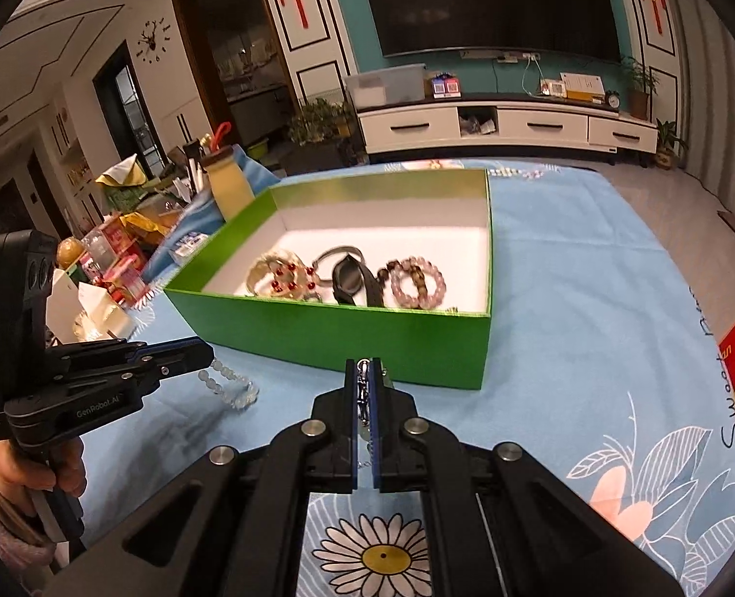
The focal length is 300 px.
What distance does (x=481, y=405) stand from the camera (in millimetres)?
177

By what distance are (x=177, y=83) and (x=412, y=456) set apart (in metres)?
3.155

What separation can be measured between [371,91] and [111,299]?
175.4 centimetres

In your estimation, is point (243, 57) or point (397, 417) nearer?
point (397, 417)

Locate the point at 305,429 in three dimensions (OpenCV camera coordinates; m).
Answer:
(-0.017, 0.037, 0.078)

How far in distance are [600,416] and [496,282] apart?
15.1 centimetres

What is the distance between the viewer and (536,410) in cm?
16.3

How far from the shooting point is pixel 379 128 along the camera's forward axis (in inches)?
64.25

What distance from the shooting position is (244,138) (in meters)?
2.658

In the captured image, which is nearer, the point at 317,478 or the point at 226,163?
the point at 317,478

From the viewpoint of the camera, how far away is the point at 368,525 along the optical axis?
0.135 m

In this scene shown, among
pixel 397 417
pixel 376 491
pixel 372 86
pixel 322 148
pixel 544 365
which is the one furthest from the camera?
pixel 322 148

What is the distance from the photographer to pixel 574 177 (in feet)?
1.233

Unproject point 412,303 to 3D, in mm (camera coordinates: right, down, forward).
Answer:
(37, 4, 243)

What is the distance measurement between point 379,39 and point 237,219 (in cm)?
191.7

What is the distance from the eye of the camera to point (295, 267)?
285 millimetres

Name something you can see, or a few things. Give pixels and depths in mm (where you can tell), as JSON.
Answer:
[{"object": "blue floral tablecloth", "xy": [588, 324], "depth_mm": 195}, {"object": "clear bead bracelet", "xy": [233, 389]}, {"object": "metal clasp chain", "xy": [364, 394]}, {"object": "green box", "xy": [340, 334], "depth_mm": 184}]

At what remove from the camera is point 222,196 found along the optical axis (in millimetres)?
463
